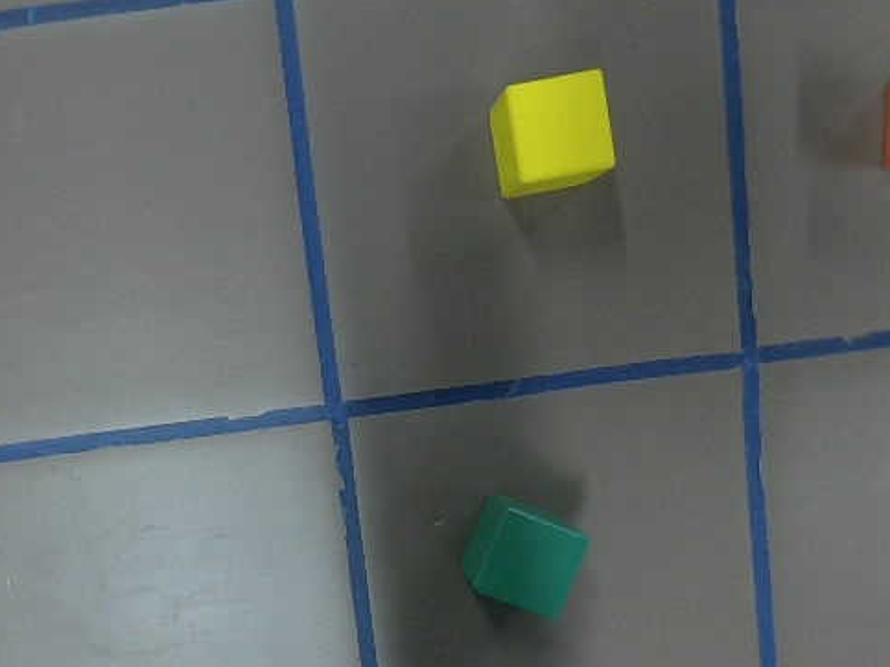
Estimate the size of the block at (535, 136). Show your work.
Actual span ≈ 5.8 cm
Edges: (494, 143), (609, 124)
Span in pixels = sqrt((609 - 494)^2 + (143 - 124)^2) = 117 px
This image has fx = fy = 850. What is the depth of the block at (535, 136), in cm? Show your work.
Distance from the camera = focal length * actual span / span in pixels = 850 * 5.8 / 117 = 42.1 cm
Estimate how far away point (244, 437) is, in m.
0.498
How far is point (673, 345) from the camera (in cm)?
49.4
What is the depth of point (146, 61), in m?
0.472
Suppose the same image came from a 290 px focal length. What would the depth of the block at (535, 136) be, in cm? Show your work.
Distance from the camera = focal length * actual span / span in pixels = 290 * 5.8 / 117 = 14.4 cm
